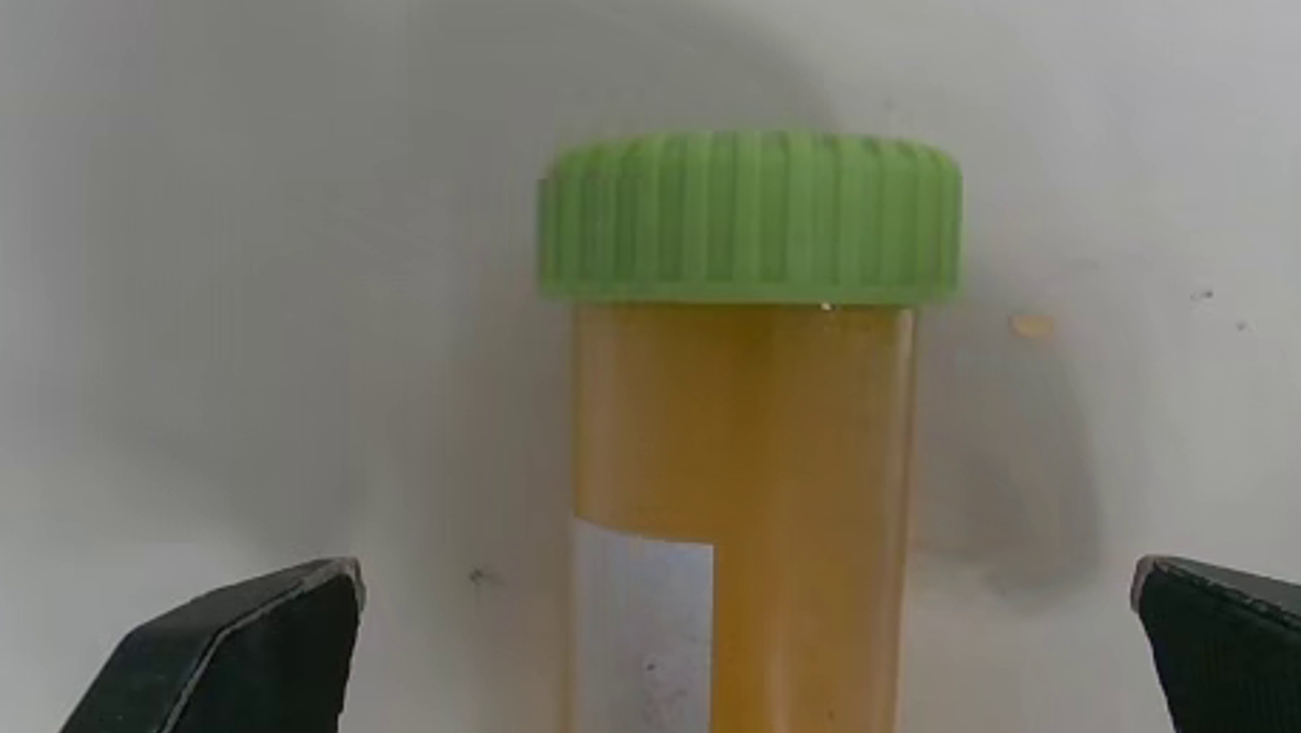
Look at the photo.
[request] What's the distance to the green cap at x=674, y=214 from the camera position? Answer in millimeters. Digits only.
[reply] 84
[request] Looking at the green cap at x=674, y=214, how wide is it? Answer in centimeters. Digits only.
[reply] 1.2
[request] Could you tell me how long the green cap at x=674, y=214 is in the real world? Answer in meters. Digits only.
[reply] 0.034
